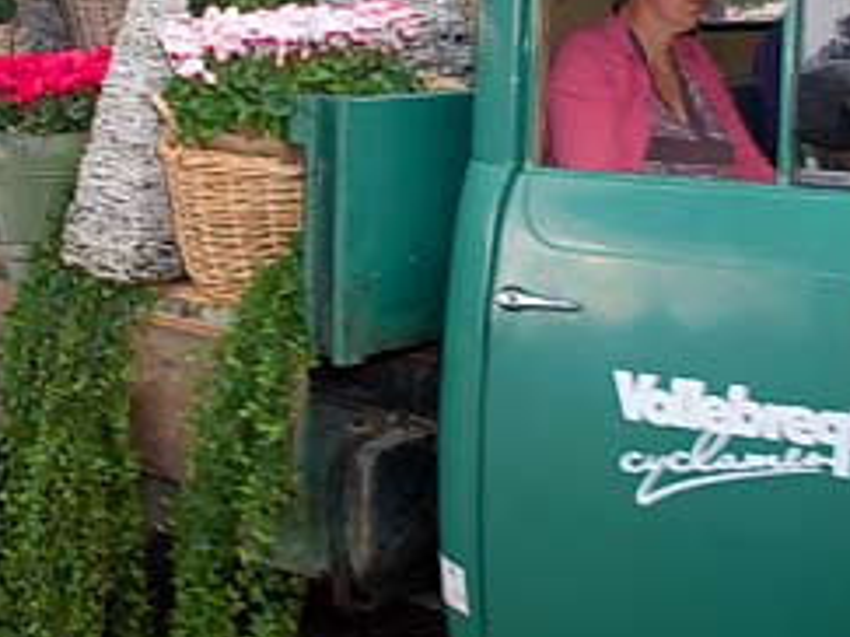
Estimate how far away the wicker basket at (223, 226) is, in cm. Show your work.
Opposite edges: (232, 138), (232, 305)
Real size ≈ 34.2 cm
Size in the image = 305 - 138 = 167 px
Focal length ≈ 1840 px
Distance = focal length · real size / size in the image = 1840 · 34.2 / 167 = 376.8 cm
